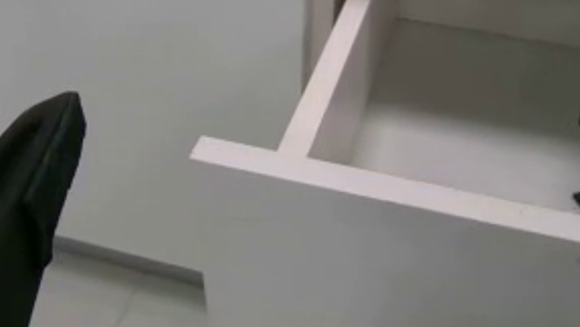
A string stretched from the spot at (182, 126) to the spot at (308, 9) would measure 18 cm.
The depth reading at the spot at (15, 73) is 65 cm.
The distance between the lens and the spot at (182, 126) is 64 cm.
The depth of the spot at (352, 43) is 47 cm.
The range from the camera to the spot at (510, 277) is 32 cm.
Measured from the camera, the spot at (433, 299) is 35 cm away.
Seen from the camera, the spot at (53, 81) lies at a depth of 65 cm.
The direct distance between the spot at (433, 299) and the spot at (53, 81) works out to 45 cm.
